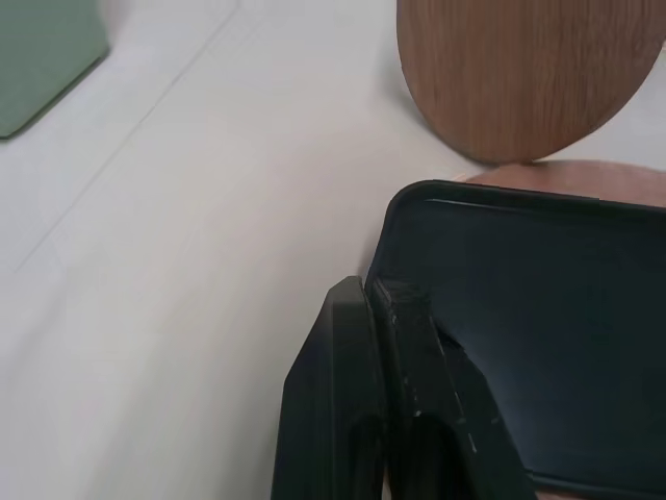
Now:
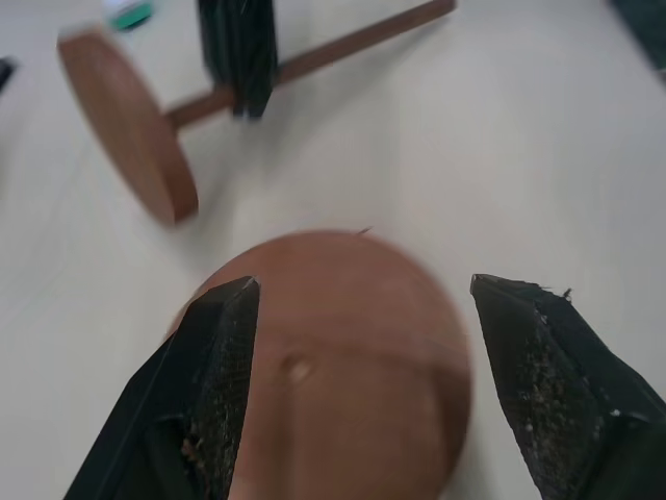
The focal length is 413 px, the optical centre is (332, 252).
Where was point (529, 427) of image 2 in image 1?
on the gripper
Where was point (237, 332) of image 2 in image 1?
on the gripper
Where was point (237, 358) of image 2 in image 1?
on the gripper
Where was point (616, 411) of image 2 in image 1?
on the gripper
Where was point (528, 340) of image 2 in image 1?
on the gripper
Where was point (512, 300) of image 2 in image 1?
on the gripper
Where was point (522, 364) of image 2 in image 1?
on the gripper
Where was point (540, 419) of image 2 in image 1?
on the gripper
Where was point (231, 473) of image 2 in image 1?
on the gripper
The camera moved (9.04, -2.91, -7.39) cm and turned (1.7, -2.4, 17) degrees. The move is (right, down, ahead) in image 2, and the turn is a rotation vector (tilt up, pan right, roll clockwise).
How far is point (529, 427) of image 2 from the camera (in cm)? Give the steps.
Same point in image 1: it moves with the camera, so can't triangulate
Depth ≈ 7.4 cm
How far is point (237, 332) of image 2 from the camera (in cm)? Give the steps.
Same point in image 1: it moves with the camera, so can't triangulate
Depth ≈ 8.2 cm
